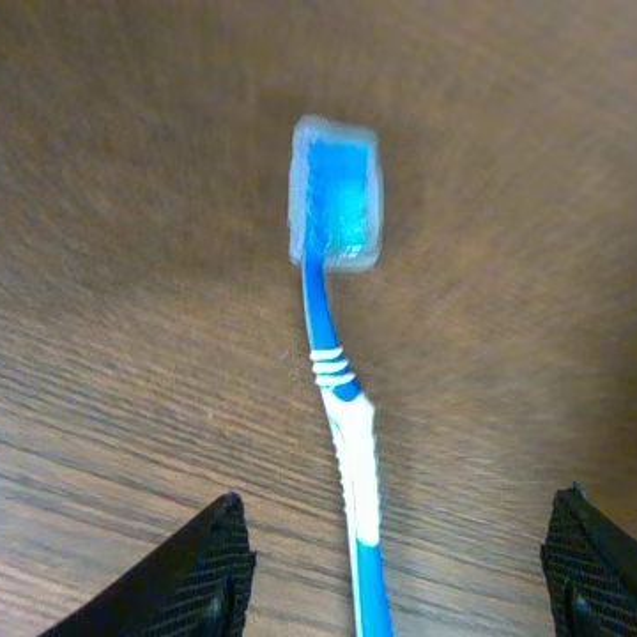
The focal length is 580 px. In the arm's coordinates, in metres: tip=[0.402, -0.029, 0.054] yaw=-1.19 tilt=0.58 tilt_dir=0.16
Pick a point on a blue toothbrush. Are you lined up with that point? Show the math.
Blue toothbrush: pixel (337, 176)
Spot straight below the gripper: (366, 467)
Offset right in the image ≈ -0.010 m
Offset up in the image ≈ 0.076 m
Image right, in the arm's axes = (cos(yaw), sin(yaw)) = (cos(-1.19), sin(-1.19)) = (0.372, -0.928)
Image up, in the arm's axes = (-sin(yaw), cos(yaw)) = (0.928, 0.372)
Move = offset right × image right + offset up × image up = -0.010 × (0.372, -0.928) + 0.076 × (0.928, 0.372) = (0.067, 0.038) m
New position = tip + move = (0.402, -0.029) + (0.067, 0.038) = (0.469, 0.009) m
Distance to move = √(0.067² + 0.038²) = 0.077 m
Lined up (within 0.02 m)? 0.077 ≥ 0.02, so no
